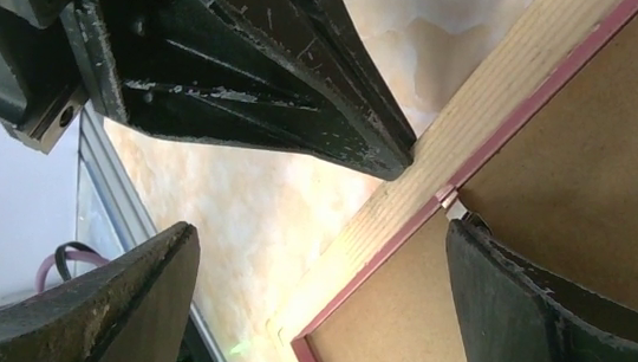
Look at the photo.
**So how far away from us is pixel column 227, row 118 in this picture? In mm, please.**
147

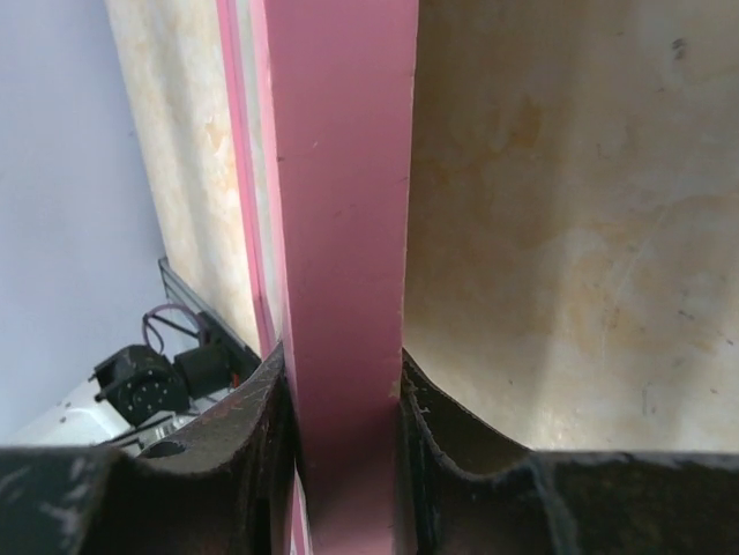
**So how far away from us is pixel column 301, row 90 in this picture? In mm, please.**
72

